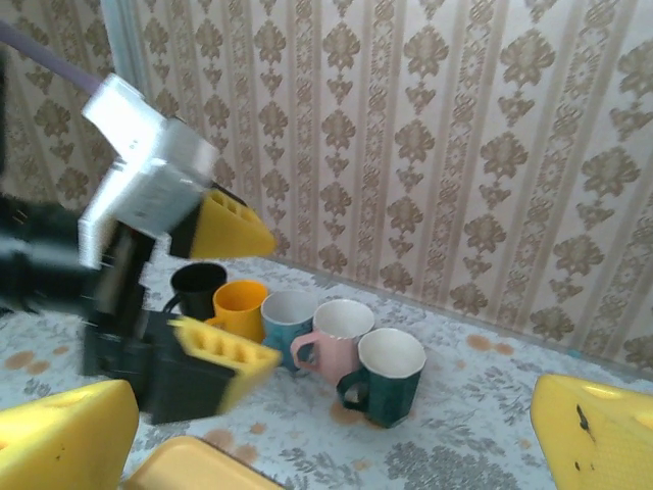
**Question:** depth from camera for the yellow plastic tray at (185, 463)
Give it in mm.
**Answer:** The yellow plastic tray at (185, 463) sits about 468 millimetres away.

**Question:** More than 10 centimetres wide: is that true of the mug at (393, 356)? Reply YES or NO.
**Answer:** NO

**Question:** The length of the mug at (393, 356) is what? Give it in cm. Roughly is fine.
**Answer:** It's 11 centimetres long.

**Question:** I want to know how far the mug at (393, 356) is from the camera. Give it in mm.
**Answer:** It's about 520 millimetres away.

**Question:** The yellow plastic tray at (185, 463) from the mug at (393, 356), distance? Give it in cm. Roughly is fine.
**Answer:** I'd say 28 centimetres.

